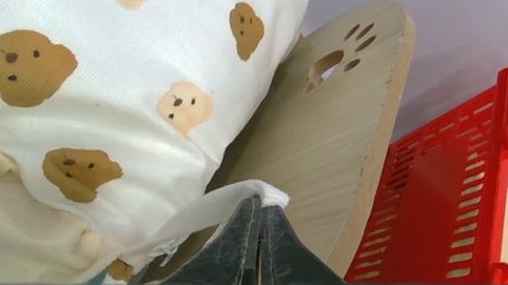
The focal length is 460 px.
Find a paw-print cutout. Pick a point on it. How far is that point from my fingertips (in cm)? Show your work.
Where the fingertips would meet: pixel (258, 210), depth: about 14.9 cm
Paw-print cutout: pixel (359, 38), depth: about 35.8 cm
Forward = object depth - fingertip depth = 35.8 - 14.9 = 20.9 cm
Right of the fingertips: about 7.5 cm
Down from the fingertips: about -11.2 cm
Total distance = sqrt(forward^2 + right^2 + down^2) = sqrt(20.9^2 + 7.5^2 + (-11.2)^2) = 24.9 cm
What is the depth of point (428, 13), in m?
0.565
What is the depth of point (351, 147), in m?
0.252
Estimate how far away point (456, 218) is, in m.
0.415
